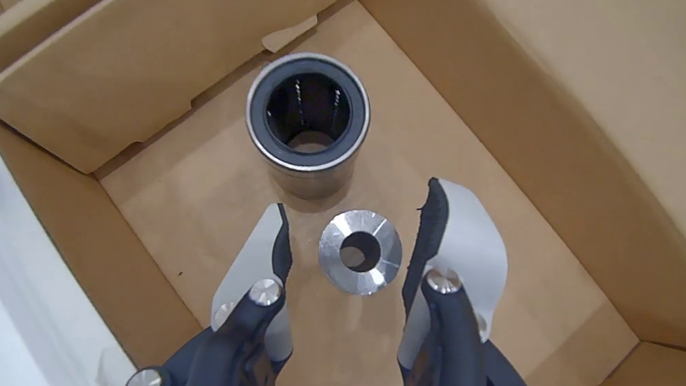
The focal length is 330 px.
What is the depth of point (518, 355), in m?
0.192
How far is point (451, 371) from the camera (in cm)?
6.7
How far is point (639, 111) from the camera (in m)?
0.125
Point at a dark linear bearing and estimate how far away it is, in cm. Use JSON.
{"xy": [307, 121], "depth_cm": 17.4}
